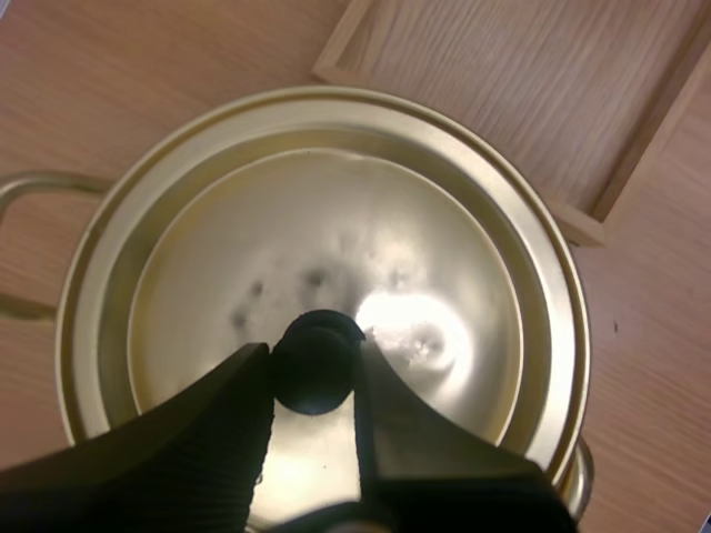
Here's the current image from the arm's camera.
[request] Let me know the depth of pixel (x=58, y=143). Roughly is fine.
[reply] 21 centimetres.
[request] how far pixel (x=298, y=62) from the golden lid near (x=334, y=267)
Roughly is fine.
[reply] 12 centimetres.
[request] please estimate depth for the golden lid near (x=334, y=267)
Roughly is fine.
[reply] 15 centimetres.
[request] Check which of pixel (x=298, y=62) and pixel (x=244, y=284) is farther from the camera.
[reply] Pixel (x=298, y=62).
[request] Next: pixel (x=562, y=210) or pixel (x=459, y=334), which is closer to the camera?
[reply] Pixel (x=459, y=334).
[request] Depth reading at pixel (x=577, y=338)? Roughly is fine.
[reply] 14 centimetres.
[request] So how far away from us is pixel (x=513, y=203) in this picture? Roughly is fine.
[reply] 14 centimetres.
[request] Taking depth into account, what's the distance between pixel (x=513, y=203) and pixel (x=562, y=210)? Roughly is fine.
[reply] 8 centimetres.
